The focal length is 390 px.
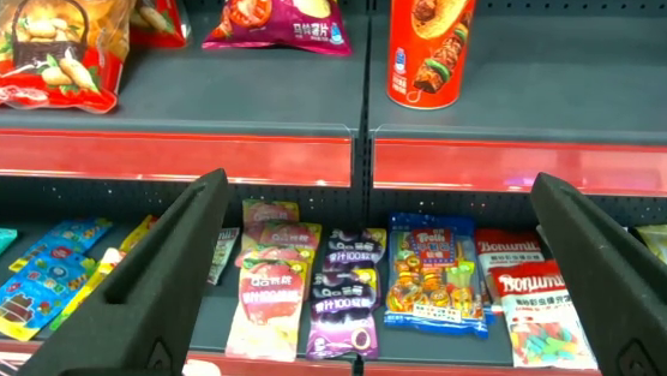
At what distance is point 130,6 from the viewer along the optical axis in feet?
1.35

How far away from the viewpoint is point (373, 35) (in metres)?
0.47

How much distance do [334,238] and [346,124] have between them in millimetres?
447

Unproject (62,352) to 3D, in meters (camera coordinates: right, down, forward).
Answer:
(-0.046, 0.028, 0.067)

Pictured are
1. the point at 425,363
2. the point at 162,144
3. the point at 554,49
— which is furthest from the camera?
the point at 425,363

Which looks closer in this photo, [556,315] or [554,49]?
[554,49]

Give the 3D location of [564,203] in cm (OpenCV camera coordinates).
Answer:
(6.6, 0.5, 10.7)

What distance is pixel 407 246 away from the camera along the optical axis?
68.6cm

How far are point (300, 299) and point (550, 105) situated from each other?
18.01 inches

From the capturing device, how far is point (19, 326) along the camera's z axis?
2.184 ft

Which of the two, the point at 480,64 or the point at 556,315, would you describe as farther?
the point at 556,315

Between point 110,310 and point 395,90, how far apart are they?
301mm

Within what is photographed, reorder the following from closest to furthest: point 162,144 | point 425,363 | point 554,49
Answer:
point 162,144
point 554,49
point 425,363

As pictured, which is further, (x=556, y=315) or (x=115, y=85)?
(x=556, y=315)

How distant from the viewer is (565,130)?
0.969 ft

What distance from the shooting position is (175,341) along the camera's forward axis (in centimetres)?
8.7

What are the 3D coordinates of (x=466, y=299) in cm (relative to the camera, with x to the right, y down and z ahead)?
(21.6, 18.1, 60.7)

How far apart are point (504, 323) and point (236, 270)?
46.5cm

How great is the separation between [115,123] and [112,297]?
0.30m

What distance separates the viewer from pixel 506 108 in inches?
12.90

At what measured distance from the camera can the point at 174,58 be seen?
438 millimetres

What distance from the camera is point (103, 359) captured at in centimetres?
6.6

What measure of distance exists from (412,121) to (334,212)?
0.47 metres
